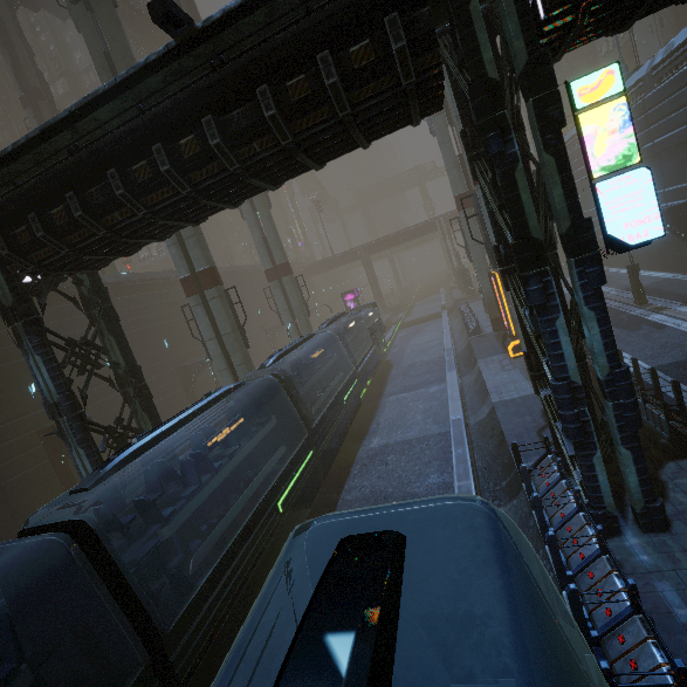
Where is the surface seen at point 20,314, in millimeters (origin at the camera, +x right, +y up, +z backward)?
(-9118, 835, -10593)

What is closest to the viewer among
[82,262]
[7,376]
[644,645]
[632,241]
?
[644,645]

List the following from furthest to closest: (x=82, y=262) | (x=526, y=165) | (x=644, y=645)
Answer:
(x=82, y=262)
(x=526, y=165)
(x=644, y=645)

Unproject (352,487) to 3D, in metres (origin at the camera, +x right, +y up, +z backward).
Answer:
(0.39, -6.04, -15.91)

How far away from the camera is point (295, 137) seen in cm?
789

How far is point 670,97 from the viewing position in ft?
70.4

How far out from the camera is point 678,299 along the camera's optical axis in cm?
2116

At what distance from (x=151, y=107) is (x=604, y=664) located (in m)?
12.1

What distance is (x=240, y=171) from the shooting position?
8.35m

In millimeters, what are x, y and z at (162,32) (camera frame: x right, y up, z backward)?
(-21441, 36807, -43357)

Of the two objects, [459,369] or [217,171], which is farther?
[459,369]

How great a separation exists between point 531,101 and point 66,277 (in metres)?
14.8

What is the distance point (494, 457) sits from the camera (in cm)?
1388

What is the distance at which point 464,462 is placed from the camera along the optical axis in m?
13.5

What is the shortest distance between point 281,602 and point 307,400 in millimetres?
9718

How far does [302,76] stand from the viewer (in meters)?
7.10

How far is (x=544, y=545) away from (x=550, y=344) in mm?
4723

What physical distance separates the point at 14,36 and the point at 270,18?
40.5 meters

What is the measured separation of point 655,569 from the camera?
23.7ft

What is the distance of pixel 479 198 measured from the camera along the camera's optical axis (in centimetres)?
1587

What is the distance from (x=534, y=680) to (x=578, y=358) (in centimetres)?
798

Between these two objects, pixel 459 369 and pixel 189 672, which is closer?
pixel 189 672

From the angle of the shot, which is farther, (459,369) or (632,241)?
(459,369)
